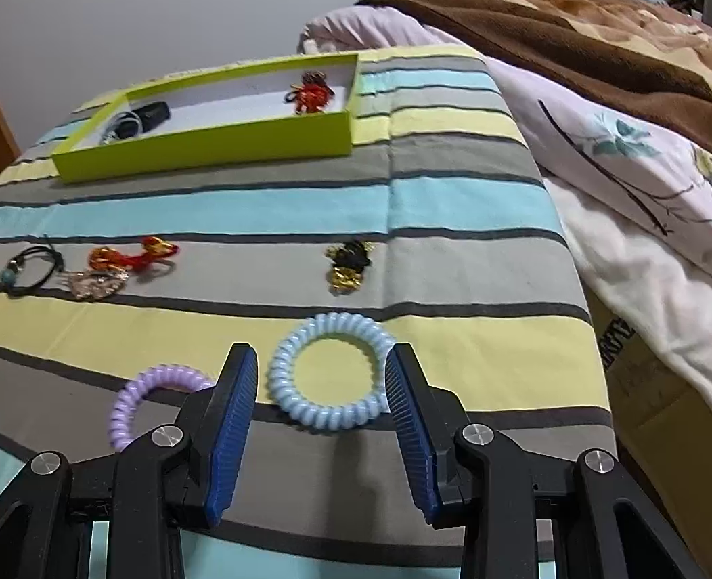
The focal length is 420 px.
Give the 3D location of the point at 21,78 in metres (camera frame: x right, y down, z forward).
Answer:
(-1.102, -0.683, 0.915)

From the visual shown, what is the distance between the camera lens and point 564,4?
688 millimetres

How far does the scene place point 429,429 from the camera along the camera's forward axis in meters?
0.086

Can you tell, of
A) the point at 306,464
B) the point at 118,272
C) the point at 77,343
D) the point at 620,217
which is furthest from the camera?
the point at 620,217

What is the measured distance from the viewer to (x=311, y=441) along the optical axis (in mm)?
146

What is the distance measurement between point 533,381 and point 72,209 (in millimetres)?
345

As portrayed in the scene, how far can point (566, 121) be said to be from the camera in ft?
1.255

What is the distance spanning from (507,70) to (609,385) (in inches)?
15.73

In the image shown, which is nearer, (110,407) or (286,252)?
(110,407)

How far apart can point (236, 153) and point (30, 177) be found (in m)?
0.281

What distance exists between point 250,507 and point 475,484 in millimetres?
89

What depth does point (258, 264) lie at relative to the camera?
0.216 meters

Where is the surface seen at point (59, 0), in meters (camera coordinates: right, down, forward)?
(-0.916, -0.894, 0.816)

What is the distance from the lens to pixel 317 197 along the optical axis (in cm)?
25.1

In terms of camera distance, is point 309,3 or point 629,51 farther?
point 309,3

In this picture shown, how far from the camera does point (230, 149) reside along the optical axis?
0.920 feet

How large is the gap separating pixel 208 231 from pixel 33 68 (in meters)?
1.358

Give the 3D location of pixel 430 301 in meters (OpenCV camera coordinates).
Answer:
(0.034, 0.006, 0.186)

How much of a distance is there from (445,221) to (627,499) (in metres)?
0.177

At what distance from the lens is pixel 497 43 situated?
54.8 cm

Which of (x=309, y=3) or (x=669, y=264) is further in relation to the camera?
(x=309, y=3)

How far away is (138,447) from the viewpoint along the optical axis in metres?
0.071

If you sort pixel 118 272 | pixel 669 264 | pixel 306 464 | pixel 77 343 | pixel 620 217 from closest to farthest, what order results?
pixel 306 464 → pixel 77 343 → pixel 118 272 → pixel 669 264 → pixel 620 217
